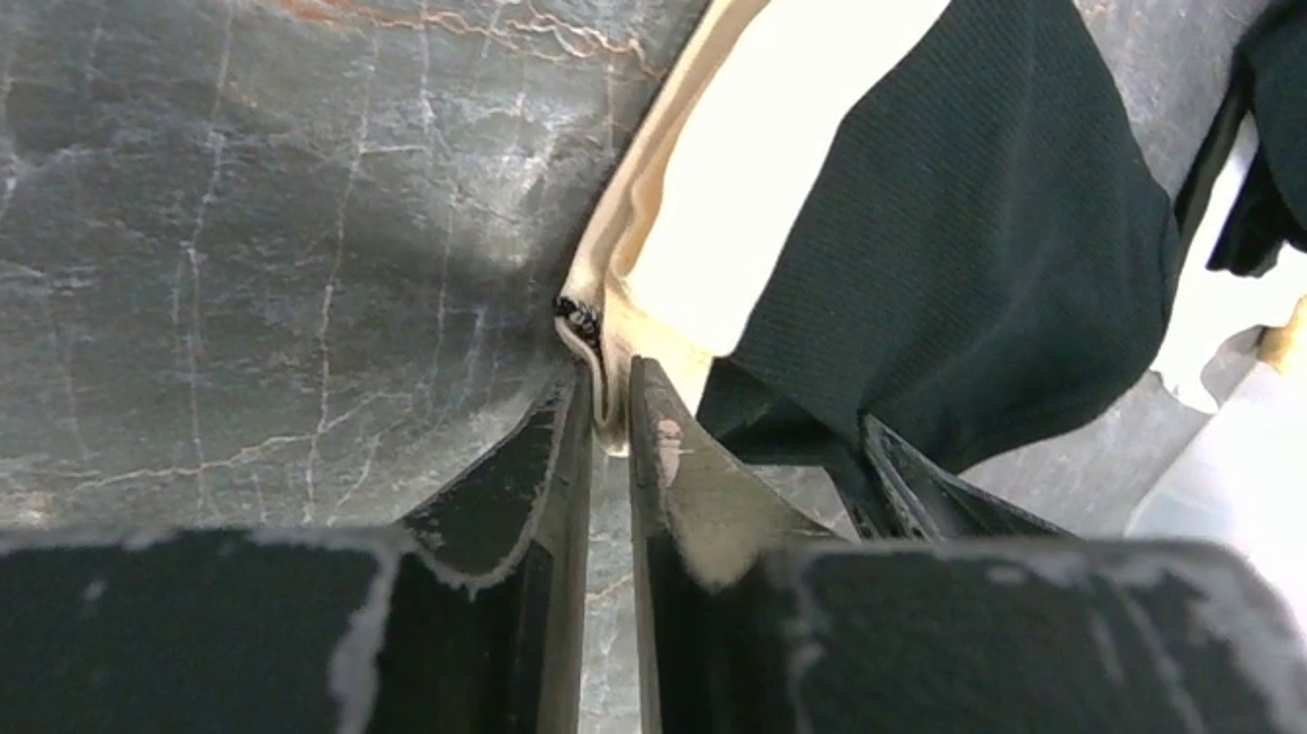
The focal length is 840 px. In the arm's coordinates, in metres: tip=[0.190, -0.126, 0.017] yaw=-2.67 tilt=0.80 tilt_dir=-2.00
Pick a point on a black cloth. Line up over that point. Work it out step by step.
Black cloth: pixel (959, 318)
Where the gripper would land: (607, 378)
Gap right in the image ≈ 0.109 m
Gap up in the image ≈ -0.021 m (measured parallel to the ground, though from here the point appears above the landing spot)
Image right, in the arm's axes = (cos(yaw), sin(yaw)) = (cos(-2.67), sin(-2.67)) = (-0.891, -0.454)
Image up, in the arm's axes = (-sin(yaw), cos(yaw)) = (0.454, -0.891)
Move = gap right * image right + gap up * image up = 0.109 * (-0.891, -0.454) + (-0.021) * (0.454, -0.891) = (-0.107, -0.031) m
Goal = tip + move = (0.190, -0.126) + (-0.107, -0.031) = (0.083, -0.157) m
Length of the move = sqrt((-0.107)^2 + (-0.031)^2) = 0.111 m
Already lined up (within 0.02 m)? 0.111 >= 0.02, so no
